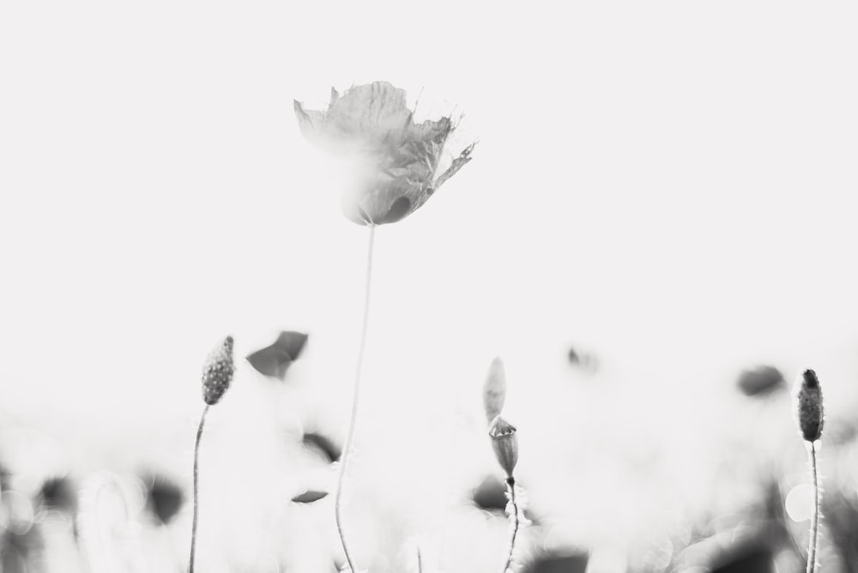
the seed pod at (809, 407) length estimate (cm) = 2.1
the seed pod at (809, 407) → the flower head at (383, 150) length (cm) = 15.6
estimated depth of the flower head at (383, 150) (cm) = 38.8
distance from camera to the seed pod at (809, 407) (cm) = 35.5
width of the seed pod at (809, 407) in scene (cm) = 0.8
width across the flower head at (383, 150) (cm) = 5.4
